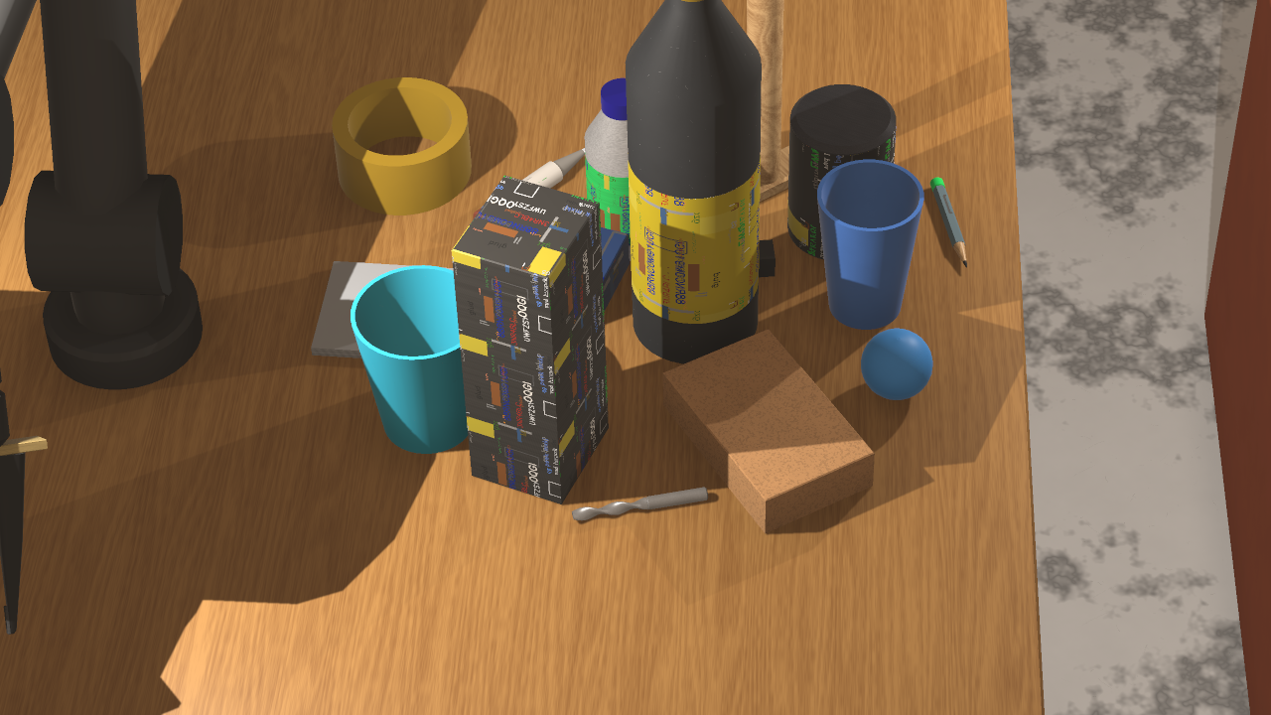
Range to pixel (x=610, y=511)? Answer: approximately 6.2 ft
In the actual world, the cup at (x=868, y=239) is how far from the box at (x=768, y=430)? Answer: approximately 0.5 ft
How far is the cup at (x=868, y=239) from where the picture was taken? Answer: approximately 6.4 ft
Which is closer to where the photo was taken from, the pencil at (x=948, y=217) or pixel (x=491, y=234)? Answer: pixel (x=491, y=234)
